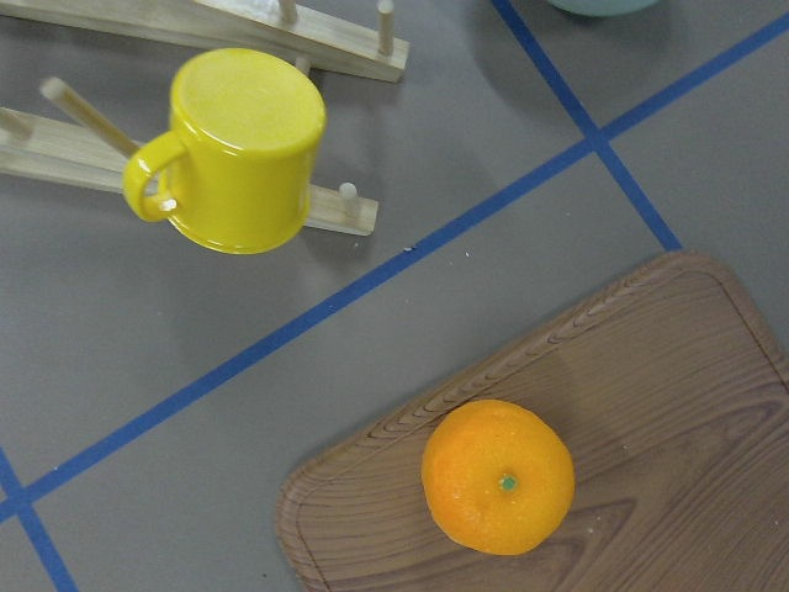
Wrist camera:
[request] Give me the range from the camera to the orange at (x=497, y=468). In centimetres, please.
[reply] 24.6
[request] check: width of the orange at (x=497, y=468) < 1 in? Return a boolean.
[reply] False
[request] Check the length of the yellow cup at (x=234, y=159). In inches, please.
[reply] 3.4
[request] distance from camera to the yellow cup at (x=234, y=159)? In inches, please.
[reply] 8.6
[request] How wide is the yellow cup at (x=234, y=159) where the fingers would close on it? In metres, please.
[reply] 0.060
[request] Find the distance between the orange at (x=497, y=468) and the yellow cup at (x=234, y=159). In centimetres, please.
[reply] 16.6
